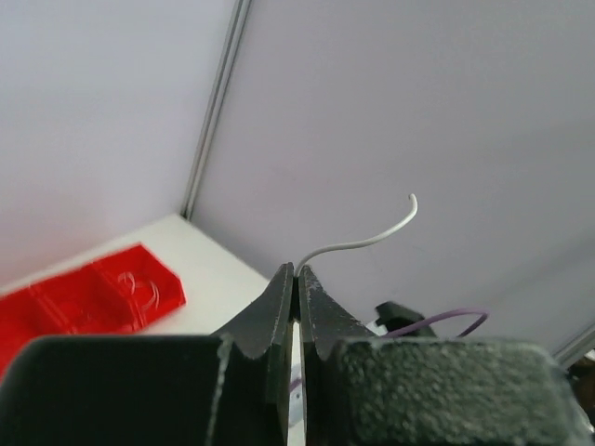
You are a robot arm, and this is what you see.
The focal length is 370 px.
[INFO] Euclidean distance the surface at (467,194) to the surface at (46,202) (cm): 86
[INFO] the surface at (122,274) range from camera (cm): 82
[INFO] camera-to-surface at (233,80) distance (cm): 93
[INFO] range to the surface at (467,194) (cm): 78
